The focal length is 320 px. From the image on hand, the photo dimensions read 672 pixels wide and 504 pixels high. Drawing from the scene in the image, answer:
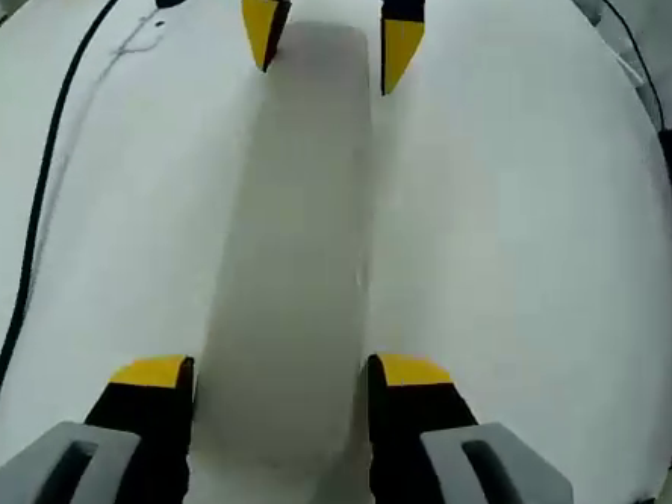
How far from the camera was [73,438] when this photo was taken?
0.144ft

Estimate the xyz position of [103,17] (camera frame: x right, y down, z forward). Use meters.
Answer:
(-0.175, -0.178, 0.147)

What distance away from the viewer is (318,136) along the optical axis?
0.151m

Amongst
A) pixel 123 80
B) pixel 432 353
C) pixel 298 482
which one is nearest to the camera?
pixel 298 482

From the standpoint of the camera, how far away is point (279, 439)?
0.344 feet

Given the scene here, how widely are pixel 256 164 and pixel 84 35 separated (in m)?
0.309

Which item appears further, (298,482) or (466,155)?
(466,155)

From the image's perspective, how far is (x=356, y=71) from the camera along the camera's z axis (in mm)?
167

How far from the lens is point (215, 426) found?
4.11 inches

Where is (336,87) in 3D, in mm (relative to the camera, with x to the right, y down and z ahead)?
(2, -90, 160)

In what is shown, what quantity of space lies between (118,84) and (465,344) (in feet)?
0.938

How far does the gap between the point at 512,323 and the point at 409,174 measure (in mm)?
95

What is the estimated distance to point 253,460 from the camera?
0.102m

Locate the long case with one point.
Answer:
(295, 255)

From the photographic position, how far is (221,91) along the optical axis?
0.178 metres

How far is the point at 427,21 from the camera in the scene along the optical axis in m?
0.222

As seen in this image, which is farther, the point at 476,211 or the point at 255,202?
the point at 476,211

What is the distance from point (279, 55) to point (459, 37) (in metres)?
0.167
